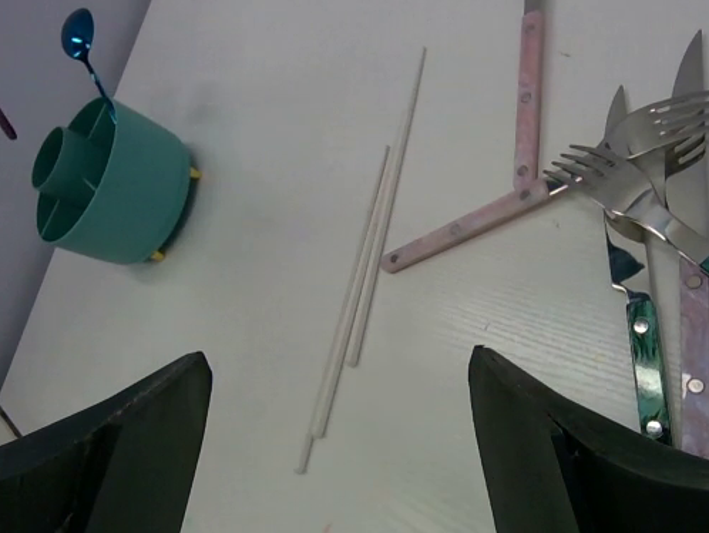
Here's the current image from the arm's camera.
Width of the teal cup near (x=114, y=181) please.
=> Probably around 14.2 centimetres.
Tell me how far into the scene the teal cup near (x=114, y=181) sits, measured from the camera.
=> It's about 47.2 centimetres away.
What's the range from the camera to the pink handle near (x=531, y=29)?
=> Roughly 33.6 centimetres from the viewpoint.
